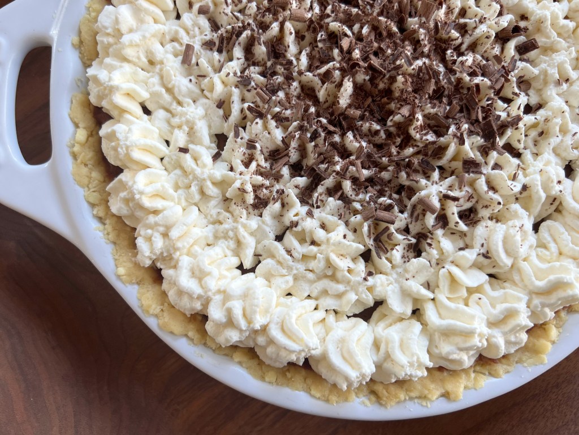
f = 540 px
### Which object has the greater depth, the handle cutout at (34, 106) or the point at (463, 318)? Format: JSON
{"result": "handle cutout at (34, 106)"}

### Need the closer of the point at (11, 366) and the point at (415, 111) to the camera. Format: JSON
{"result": "point at (415, 111)"}

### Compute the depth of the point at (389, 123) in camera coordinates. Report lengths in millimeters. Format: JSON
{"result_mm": 186}

